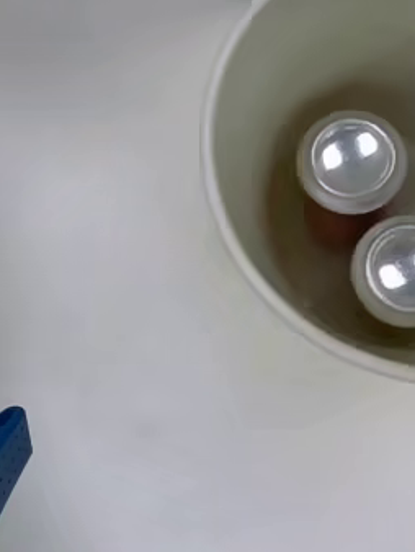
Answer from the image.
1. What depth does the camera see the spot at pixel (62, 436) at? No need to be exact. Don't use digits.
Five hundred four millimetres
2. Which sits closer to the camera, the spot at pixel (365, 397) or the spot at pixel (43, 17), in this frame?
The spot at pixel (365, 397)
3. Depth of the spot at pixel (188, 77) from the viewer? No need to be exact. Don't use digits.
Five hundred forty millimetres
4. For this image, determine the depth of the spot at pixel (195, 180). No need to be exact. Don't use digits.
Five hundred twenty-four millimetres
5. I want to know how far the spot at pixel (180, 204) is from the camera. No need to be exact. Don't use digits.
Five hundred twenty-three millimetres
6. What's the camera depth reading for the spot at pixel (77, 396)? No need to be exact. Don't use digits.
Five hundred eight millimetres
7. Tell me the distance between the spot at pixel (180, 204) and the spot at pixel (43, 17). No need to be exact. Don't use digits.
Two hundred fifteen millimetres
